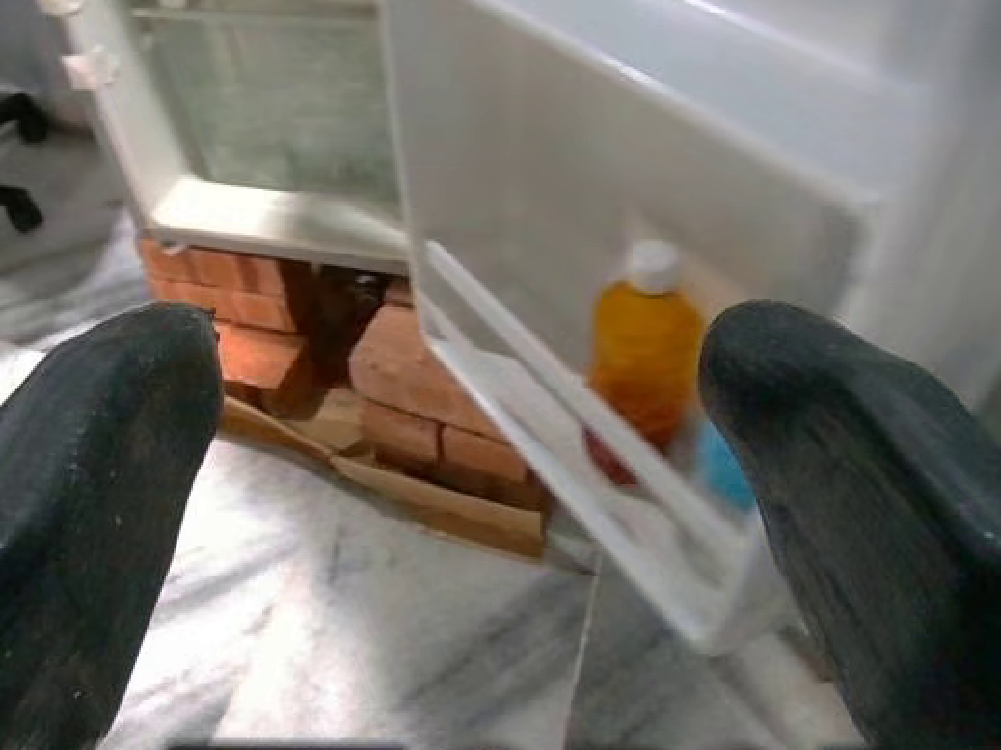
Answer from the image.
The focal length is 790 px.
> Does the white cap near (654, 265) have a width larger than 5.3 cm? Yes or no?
no
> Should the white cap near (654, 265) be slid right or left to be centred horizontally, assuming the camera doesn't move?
left
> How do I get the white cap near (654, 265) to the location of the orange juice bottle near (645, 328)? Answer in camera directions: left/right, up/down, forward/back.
0.1 cm left; 3.8 cm down; 1.5 cm forward
